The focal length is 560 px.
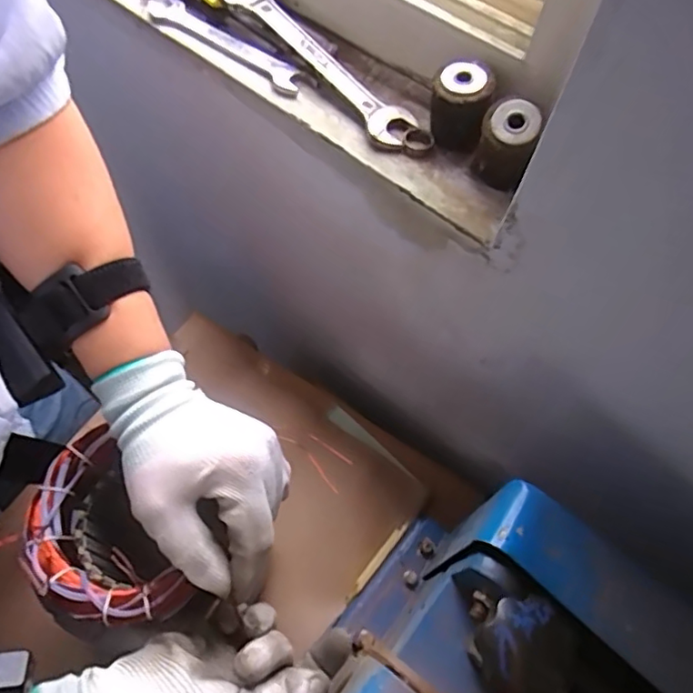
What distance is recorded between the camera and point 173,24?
0.44m

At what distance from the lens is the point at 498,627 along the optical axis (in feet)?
0.88

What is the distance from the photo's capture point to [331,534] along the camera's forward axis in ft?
1.76

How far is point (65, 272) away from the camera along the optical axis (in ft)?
1.05

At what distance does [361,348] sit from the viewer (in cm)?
56.5

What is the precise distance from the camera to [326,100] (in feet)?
1.33

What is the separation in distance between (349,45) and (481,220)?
187 millimetres

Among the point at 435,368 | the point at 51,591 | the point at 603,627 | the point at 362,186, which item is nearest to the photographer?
the point at 603,627

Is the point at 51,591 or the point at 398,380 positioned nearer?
the point at 51,591

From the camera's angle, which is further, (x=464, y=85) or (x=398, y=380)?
(x=398, y=380)

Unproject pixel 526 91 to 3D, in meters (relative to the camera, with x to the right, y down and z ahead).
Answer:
(0.106, -0.150, 0.333)

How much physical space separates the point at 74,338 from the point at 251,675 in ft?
0.69

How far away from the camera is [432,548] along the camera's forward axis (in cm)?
46.8

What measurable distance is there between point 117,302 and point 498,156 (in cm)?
24.7

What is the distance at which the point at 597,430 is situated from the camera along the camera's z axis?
15.75 inches

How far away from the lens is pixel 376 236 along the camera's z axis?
0.42 meters

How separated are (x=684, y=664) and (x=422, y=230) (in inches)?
11.35

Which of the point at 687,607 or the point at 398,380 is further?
the point at 398,380

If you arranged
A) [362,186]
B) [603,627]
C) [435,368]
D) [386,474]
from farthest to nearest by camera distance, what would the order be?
[386,474] → [435,368] → [362,186] → [603,627]

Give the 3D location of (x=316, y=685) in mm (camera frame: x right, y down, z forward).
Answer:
(-18, 197, 327)

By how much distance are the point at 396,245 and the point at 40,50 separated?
0.792ft

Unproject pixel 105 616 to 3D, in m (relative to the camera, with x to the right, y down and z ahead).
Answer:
(-0.140, 0.157, 0.328)

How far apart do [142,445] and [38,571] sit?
106 millimetres
